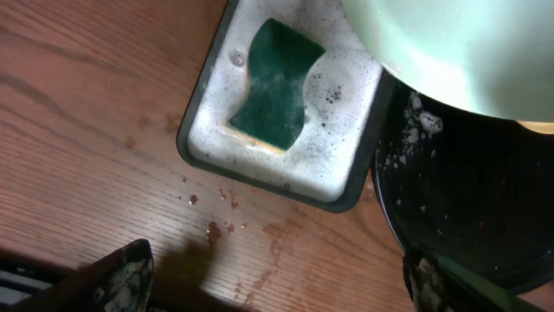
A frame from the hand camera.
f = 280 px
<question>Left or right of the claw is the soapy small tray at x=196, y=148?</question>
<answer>left</answer>
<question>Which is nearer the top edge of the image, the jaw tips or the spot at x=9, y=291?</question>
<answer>the jaw tips</answer>
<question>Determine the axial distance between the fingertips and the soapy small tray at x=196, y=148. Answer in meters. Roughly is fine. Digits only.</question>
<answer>0.19</answer>
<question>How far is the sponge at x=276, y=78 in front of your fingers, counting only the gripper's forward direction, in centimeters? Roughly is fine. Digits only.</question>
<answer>21</answer>
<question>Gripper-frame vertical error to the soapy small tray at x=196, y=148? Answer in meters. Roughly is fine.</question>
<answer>0.04 down</answer>
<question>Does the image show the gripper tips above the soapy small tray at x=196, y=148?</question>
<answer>no</answer>
